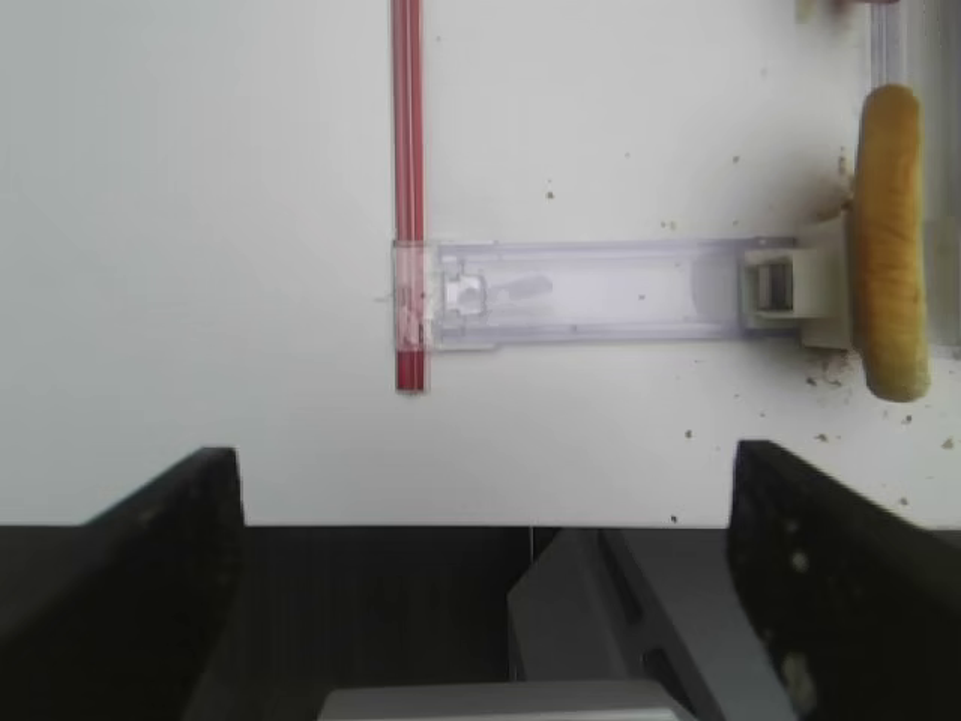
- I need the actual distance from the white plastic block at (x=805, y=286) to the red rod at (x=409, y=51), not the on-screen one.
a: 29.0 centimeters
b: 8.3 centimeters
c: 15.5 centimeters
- c: 15.5 centimeters
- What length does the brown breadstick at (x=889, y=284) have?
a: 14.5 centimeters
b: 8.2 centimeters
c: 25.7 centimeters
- b: 8.2 centimeters
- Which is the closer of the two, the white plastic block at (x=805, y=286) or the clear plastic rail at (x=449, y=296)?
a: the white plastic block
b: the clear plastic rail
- a: the white plastic block
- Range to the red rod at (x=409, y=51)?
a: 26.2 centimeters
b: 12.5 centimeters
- a: 26.2 centimeters
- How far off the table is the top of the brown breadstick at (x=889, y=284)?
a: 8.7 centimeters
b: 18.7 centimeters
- a: 8.7 centimeters
